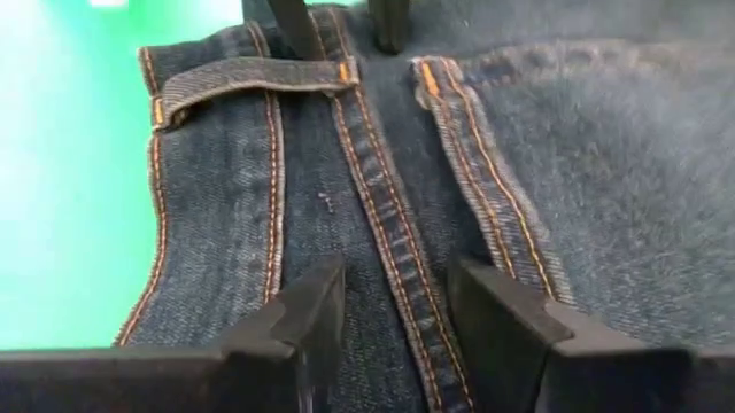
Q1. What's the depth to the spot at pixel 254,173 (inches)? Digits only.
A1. 4.8

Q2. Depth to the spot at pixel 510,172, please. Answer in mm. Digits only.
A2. 107

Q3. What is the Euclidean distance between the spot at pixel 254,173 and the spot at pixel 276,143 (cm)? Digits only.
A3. 1.3

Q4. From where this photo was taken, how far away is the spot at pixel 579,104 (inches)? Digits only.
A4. 4.5

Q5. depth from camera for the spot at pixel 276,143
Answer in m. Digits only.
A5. 0.127

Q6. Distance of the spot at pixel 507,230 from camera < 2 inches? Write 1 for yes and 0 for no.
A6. 0

